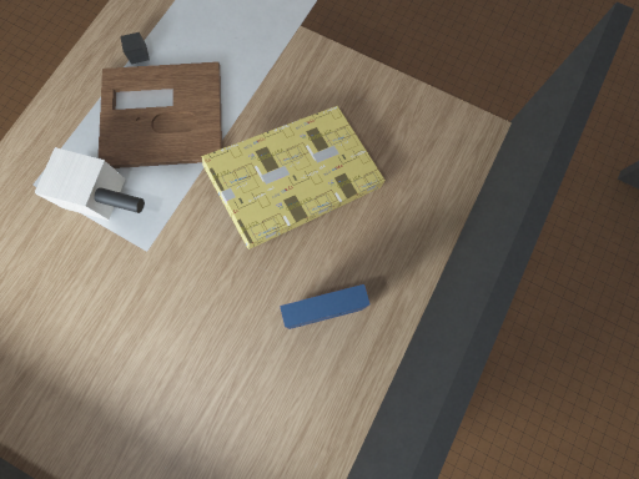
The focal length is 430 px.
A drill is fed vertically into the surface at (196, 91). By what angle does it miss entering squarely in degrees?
~0°
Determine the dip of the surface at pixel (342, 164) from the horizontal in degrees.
~13°
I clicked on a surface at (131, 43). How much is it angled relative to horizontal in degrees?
~1°
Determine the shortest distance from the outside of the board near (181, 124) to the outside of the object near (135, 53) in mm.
~13 millimetres
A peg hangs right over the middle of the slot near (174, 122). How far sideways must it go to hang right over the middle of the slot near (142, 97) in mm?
~73 millimetres
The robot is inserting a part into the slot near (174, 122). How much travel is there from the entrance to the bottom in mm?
~5 millimetres
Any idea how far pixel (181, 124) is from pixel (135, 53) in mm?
~147 millimetres
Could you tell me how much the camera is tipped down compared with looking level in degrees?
~76°
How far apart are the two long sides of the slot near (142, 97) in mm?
~40 millimetres
